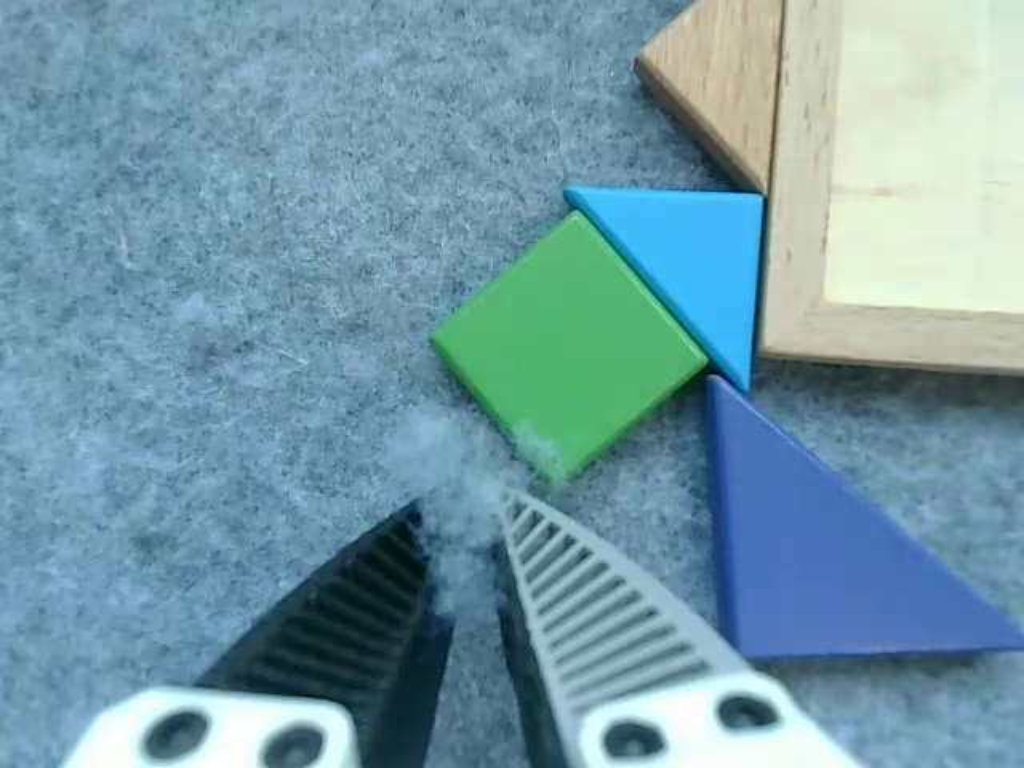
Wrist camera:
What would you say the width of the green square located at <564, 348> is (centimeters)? I'd put it at 3.4cm.
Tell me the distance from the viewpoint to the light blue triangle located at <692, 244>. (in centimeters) About 12.1cm.
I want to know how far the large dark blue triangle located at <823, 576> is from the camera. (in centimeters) It's 11.5cm away.
